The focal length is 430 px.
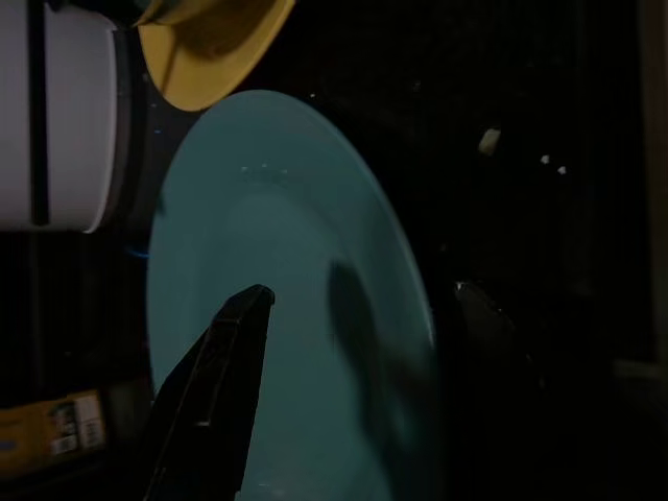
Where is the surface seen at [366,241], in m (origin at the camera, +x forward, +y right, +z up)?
(0.120, 0.009, 0.002)

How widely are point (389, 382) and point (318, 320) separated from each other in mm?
45

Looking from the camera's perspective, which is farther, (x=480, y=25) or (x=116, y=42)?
(x=116, y=42)

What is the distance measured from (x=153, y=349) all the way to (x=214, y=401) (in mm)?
200

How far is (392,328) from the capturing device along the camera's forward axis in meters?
0.112

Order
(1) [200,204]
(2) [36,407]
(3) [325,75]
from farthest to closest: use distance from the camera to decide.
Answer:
1. (2) [36,407]
2. (1) [200,204]
3. (3) [325,75]

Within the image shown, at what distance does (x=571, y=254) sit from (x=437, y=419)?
0.160ft

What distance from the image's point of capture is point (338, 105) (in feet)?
0.468

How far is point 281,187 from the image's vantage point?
0.164 meters

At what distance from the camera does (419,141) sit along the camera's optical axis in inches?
4.67

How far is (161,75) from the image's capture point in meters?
0.227

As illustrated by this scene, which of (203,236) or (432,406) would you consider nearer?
(432,406)

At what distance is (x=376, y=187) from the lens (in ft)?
0.356

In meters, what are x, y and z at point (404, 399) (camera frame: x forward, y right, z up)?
(0.109, 0.018, -0.040)

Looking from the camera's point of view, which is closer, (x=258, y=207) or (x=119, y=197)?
(x=258, y=207)

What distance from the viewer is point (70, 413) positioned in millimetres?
421

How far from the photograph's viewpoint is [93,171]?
12.23 inches

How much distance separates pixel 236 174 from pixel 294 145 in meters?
0.051

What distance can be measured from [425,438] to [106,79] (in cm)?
32.3

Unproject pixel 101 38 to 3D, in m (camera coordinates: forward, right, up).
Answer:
(0.300, -0.171, 0.154)

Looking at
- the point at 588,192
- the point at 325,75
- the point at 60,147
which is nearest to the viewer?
the point at 588,192

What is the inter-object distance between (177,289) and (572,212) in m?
0.204

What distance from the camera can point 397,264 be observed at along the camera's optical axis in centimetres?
10.6
